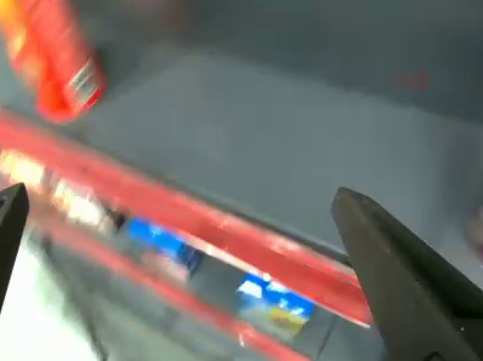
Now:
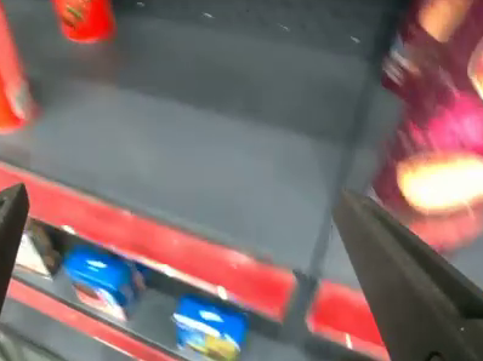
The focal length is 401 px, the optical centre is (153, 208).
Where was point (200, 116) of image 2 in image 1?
[285, 84]
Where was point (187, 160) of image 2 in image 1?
[266, 140]
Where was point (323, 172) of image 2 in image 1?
[436, 161]
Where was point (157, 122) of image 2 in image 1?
[232, 92]
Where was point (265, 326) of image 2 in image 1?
hidden
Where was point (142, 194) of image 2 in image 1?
[213, 181]
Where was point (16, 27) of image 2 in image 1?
out of view
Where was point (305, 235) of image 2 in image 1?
hidden
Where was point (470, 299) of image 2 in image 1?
on the gripper
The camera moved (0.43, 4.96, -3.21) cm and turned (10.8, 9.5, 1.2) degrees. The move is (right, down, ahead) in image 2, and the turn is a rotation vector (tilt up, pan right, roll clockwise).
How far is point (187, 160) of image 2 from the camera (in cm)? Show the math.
Same point in image 1: (266, 140)
Lens distortion: small
Without the rotation = (266, 140) rotated by (-10.8, -9.5, -1.2) degrees = (195, 216)
Parallax in y = 216 − 160 = 56 px
Pixels from centre = 216 − 208 = 8 px
Depth = (focal length × move down − pixels from centre × move ahead) ÷ parallax = (401 × 4.96 − 8 × (-3.21)) ÷ 56 = (1988.96 − (-25.68)) ÷ 56 = 2014.64 ÷ 56 = 36.0 cm
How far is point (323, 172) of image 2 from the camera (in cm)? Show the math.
Same point in image 1: (436, 161)
Lens distortion: small
Without the rotation = (436, 161) rotated by (-10.8, -9.5, -1.2) degrees = (345, 233)
Parallax in y = 233 − 172 = 61 px
Pixels from centre = 233 − 208 = 25 px
Depth = (focal length × move down − pixels from centre × move ahead) ÷ parallax = (401 × 4.96 − 25 × (-3.21)) ÷ 61 = (1988.96 − (-80.25)) ÷ 61 = 2069.21 ÷ 61 = 33.9 cm
